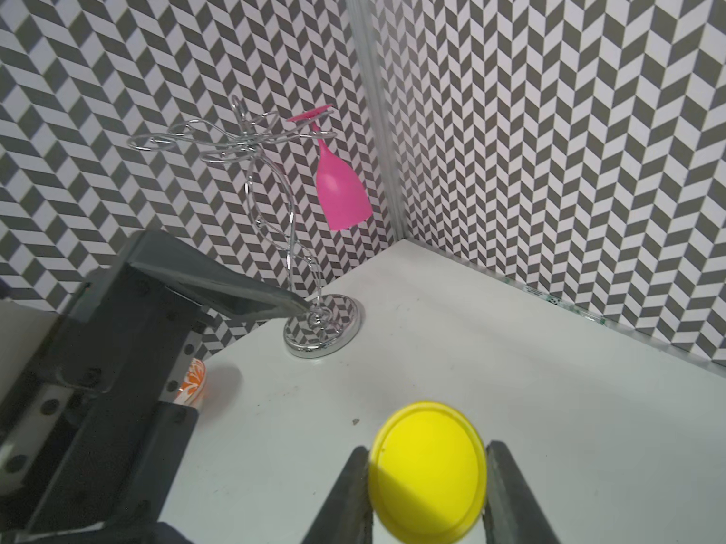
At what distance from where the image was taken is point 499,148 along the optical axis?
502mm

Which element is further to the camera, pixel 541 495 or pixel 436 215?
pixel 436 215

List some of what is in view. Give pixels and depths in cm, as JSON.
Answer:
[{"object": "lid", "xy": [426, 473], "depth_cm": 8.5}]

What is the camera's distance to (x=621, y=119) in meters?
0.346

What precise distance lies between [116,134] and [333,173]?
322 mm

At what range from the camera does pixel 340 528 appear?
0.065m

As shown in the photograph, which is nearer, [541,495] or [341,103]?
[541,495]

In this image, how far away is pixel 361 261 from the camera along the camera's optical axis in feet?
2.808

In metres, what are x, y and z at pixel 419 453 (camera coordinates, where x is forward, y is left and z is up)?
(0.087, -0.016, -0.048)

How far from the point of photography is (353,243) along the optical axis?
82.2cm

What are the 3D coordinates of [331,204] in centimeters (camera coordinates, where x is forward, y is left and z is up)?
(56.9, 4.9, 10.9)

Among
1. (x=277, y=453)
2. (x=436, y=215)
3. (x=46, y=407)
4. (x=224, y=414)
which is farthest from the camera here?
(x=436, y=215)

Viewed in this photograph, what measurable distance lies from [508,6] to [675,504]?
0.583 m

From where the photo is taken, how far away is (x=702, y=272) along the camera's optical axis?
335mm

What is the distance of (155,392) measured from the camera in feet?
0.598

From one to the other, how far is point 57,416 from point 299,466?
32.9 centimetres

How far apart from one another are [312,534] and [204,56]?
0.663 meters

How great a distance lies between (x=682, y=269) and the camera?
0.352 meters
